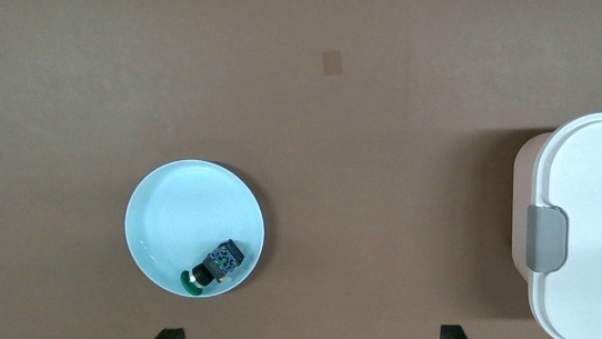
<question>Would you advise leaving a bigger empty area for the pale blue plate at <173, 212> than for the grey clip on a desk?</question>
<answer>Yes.</answer>
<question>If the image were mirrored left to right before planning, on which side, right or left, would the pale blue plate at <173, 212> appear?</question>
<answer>Right.</answer>
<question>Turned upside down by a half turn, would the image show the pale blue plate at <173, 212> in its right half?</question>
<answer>Yes.</answer>
